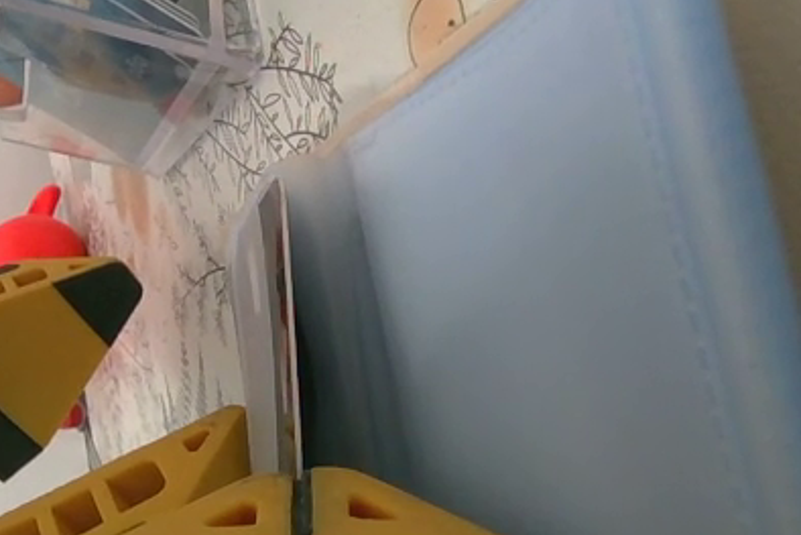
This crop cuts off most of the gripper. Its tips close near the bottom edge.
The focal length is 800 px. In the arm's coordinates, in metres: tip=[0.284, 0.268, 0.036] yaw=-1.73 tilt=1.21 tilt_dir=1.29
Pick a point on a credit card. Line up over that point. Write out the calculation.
Credit card: pixel (283, 326)
Where the gripper would land: (453, 474)
Offset right in the image ≈ -0.024 m
Offset up in the image ≈ 0.011 m
Image right, in the arm's axes = (cos(yaw), sin(yaw)) = (cos(-1.73), sin(-1.73)) = (-0.159, -0.987)
Image up, in the arm's axes = (-sin(yaw), cos(yaw)) = (0.987, -0.159)
Move = offset right × image right + offset up × image up = -0.024 × (-0.159, -0.987) + 0.011 × (0.987, -0.159) = (0.015, 0.022) m
Goal = tip + move = (0.284, 0.268) + (0.015, 0.022) = (0.299, 0.290) m
Length of the move = √(0.015² + 0.022²) = 0.027 m
Lined up before the move (within 0.02 m)? 0.027 ≥ 0.02, so no
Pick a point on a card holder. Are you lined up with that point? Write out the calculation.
Card holder: pixel (562, 346)
Where the gripper would land: (453, 474)
Offset right in the image ≈ 0.018 m
Offset up in the image ≈ 0.027 m
Image right, in the arm's axes = (cos(yaw), sin(yaw)) = (cos(-1.73), sin(-1.73)) = (-0.159, -0.987)
Image up, in the arm's axes = (-sin(yaw), cos(yaw)) = (0.987, -0.159)
Move = offset right × image right + offset up × image up = 0.018 × (-0.159, -0.987) + 0.027 × (0.987, -0.159) = (0.024, -0.022) m
Goal = tip + move = (0.284, 0.268) + (0.024, -0.022) = (0.308, 0.246) m
Length of the move = √(0.024² + (-0.022)²) = 0.033 m
Lined up (within 0.02 m)? 0.033 ≥ 0.02, so no
